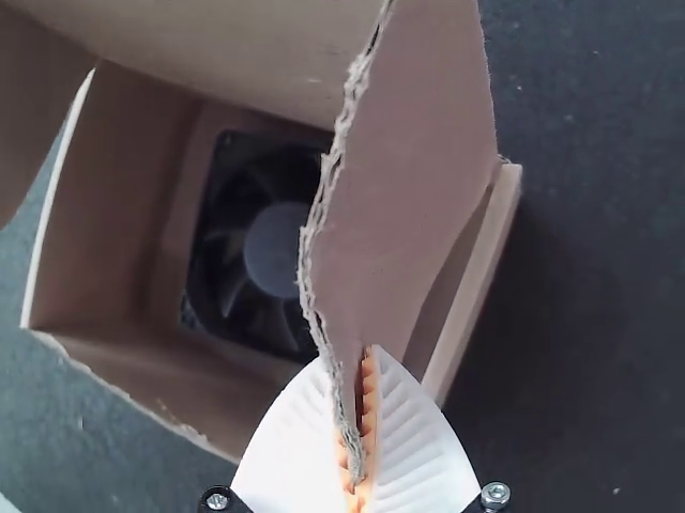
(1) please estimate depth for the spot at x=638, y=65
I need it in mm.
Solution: Roughly 233 millimeters from the viewpoint.
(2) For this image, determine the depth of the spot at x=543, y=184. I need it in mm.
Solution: 248 millimeters or so.
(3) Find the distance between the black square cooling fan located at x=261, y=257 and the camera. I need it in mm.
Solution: It's about 250 millimeters away.
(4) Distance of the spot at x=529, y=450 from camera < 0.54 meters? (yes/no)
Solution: Yes
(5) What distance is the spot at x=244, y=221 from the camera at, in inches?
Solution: Approximately 10.1 inches.
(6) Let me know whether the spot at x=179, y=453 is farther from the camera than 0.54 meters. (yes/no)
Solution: No
